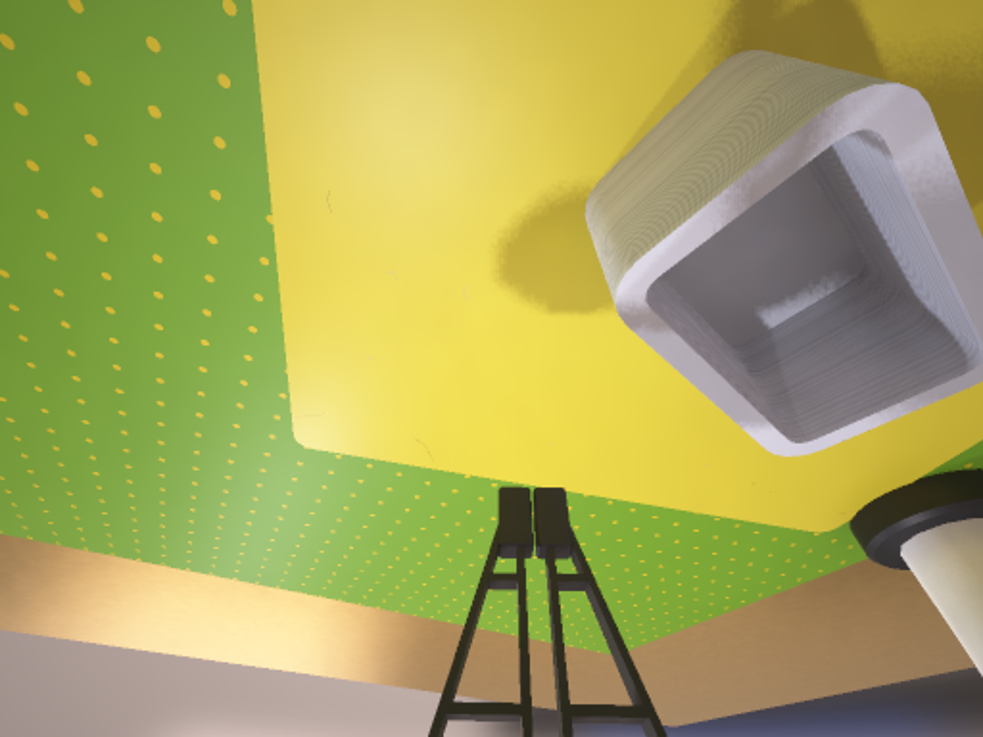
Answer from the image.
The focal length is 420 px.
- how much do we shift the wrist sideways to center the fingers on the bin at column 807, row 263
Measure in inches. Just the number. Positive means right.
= 4.1
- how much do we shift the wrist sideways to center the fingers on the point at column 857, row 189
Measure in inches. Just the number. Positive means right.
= 3.3
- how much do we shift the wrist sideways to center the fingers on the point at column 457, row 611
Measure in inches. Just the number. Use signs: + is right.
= -1.8
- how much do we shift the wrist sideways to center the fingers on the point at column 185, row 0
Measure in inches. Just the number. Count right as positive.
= -3.8
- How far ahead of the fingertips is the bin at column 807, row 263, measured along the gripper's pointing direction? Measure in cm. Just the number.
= 7.7
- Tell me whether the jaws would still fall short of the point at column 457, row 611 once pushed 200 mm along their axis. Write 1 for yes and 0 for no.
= 0
